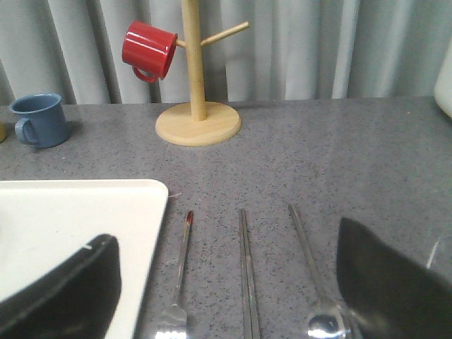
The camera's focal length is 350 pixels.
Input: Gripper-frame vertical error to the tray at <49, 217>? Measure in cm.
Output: You'd move 13.8 cm down.
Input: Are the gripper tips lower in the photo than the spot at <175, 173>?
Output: Yes.
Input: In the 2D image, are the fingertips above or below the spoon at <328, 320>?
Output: The fingertips appear above the spoon at <328, 320> in the 2D image.
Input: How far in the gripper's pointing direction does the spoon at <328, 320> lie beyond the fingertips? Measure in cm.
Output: Approximately 13.6 cm.
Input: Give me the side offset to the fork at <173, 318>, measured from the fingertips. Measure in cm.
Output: 4.8 cm left, more or less.
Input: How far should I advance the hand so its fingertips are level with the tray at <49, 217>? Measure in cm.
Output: The tray at <49, 217>: 26.9 cm.
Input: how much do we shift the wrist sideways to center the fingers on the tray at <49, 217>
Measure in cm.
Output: Estimate: 21.3 cm left.
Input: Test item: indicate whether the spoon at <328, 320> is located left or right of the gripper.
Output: Should be right.
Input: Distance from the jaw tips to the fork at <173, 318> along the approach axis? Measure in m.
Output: Around 0.141 m to go.
